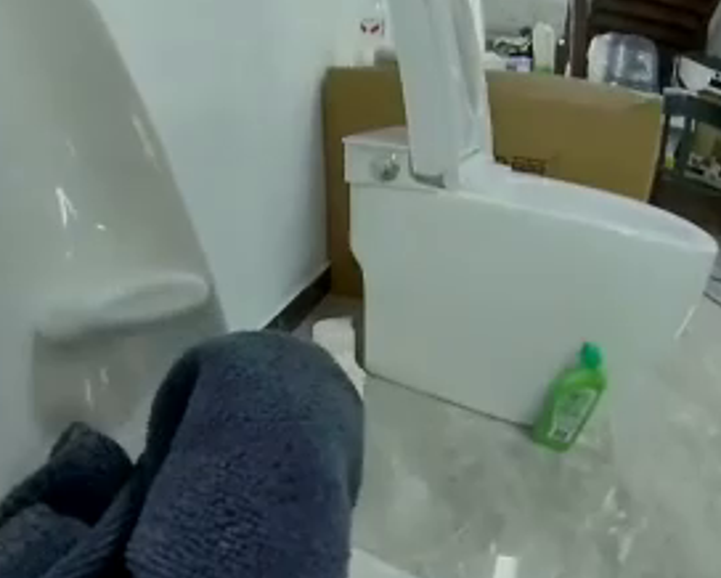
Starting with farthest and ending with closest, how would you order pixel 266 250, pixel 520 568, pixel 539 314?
1. pixel 266 250
2. pixel 539 314
3. pixel 520 568

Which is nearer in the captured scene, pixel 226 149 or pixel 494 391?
pixel 226 149

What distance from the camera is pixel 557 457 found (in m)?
0.77

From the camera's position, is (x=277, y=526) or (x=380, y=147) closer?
(x=277, y=526)

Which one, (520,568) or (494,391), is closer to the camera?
(520,568)

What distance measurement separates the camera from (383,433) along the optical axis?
769mm

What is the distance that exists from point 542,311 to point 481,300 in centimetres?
10.5

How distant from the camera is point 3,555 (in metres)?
0.05

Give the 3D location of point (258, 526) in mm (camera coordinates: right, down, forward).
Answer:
(-16, 41, 61)

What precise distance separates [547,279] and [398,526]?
0.46 meters

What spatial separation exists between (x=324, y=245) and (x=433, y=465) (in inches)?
29.34

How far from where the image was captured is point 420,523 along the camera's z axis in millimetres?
594

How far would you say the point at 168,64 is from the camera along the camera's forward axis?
0.56m

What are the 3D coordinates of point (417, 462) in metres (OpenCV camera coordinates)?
(0.118, 0.307, 0.711)

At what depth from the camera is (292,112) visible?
96.6cm

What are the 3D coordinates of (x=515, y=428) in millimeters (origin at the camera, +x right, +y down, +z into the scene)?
(333, 268, 829)

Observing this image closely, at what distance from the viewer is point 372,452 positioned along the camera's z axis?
2.367ft

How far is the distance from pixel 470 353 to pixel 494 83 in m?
0.63

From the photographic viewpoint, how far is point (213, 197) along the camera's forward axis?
2.319 ft

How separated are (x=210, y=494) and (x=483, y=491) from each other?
0.73 metres

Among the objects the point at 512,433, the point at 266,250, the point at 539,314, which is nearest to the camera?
the point at 539,314

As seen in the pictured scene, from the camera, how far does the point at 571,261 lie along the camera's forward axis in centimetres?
67.4
